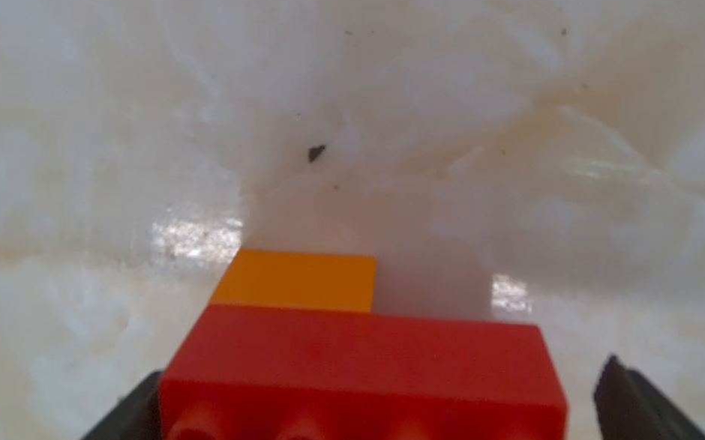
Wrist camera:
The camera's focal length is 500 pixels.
Input: is there an orange brick here
Output: Yes
Input: From this vantage point, how far off is the surface at 691,382?
Output: 4.8 inches
Input: Tell me which of the surface at 451,33 and the surface at 504,439 is more distant from the lens.
Output: The surface at 451,33
